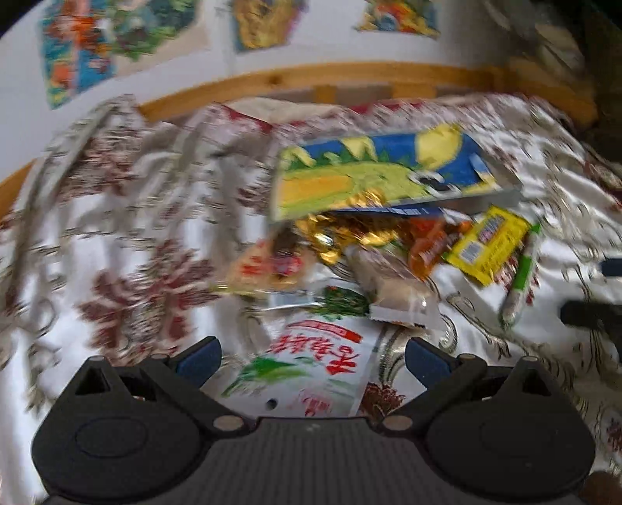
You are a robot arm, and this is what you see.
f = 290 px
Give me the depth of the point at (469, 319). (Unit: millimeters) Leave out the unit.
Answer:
211
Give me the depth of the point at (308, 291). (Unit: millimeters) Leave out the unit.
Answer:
240
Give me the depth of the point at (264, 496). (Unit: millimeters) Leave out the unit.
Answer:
38
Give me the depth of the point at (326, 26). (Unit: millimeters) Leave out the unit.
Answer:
505
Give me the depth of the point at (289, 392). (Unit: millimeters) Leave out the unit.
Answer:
167
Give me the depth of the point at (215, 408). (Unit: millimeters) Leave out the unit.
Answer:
65
